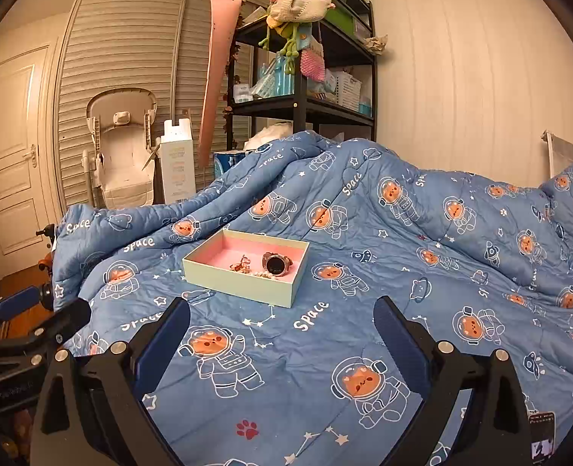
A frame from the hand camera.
Q: whats closer to the camera the rumpled quilt at 357,320 or pixel 248,102
A: the rumpled quilt at 357,320
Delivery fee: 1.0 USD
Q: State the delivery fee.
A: 1.0 USD
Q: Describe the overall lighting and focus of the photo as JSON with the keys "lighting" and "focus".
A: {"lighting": "bright", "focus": "mostly sharp"}
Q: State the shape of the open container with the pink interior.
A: Rectangular, with low sides
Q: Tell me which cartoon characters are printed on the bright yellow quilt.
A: The quilt is blue rather than yellow, and it is printed with cartoon astronauts that have orange-brown animal faces.
